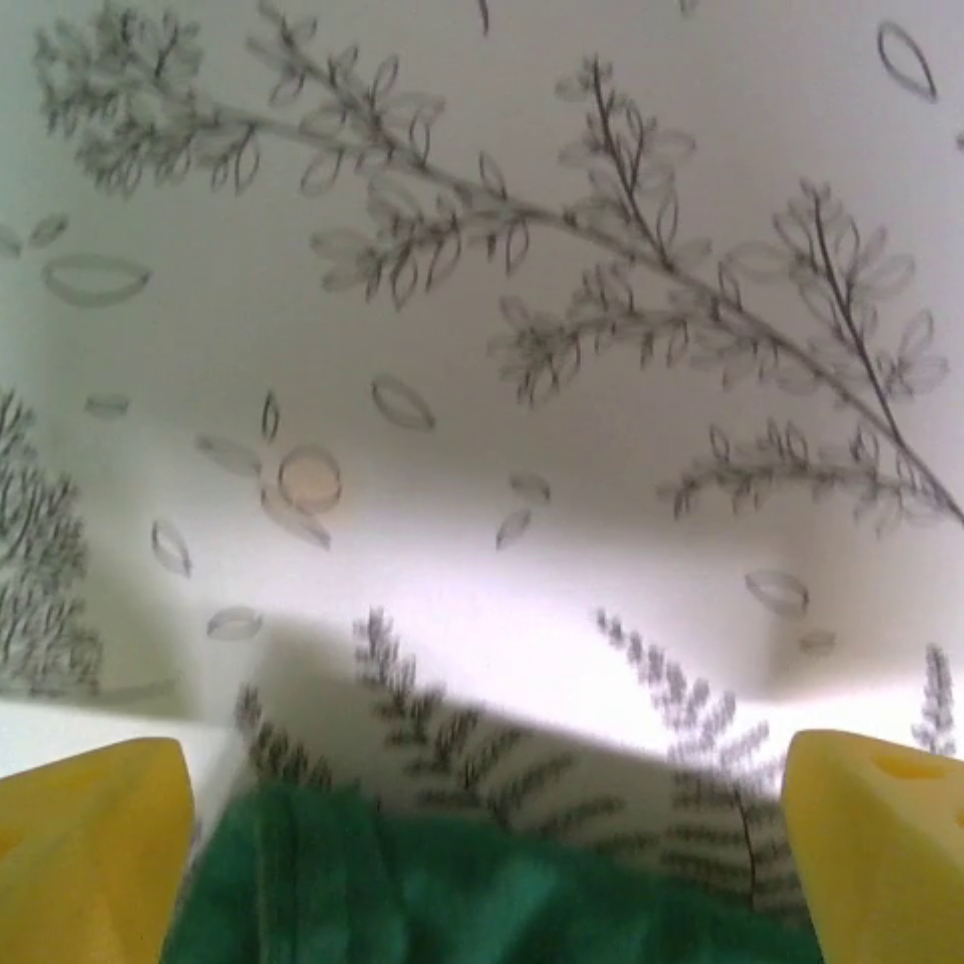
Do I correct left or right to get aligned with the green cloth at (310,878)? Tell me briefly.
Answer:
Should be left.
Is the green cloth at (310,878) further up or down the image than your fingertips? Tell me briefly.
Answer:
The green cloth at (310,878) is further down in the image.
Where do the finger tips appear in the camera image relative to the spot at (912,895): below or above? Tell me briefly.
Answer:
In the camera image, the finger tips are above the spot at (912,895).
